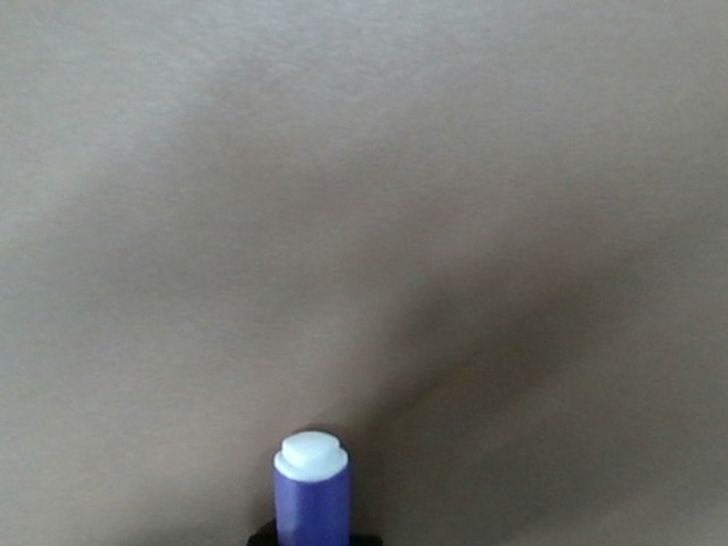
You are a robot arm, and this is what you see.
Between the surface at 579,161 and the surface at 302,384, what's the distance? Roughly 0.069 m in a straight line.
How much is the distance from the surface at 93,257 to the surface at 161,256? Looks like 0.013 m.
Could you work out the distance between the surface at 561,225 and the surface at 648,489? Somewhere around 0.062 m.
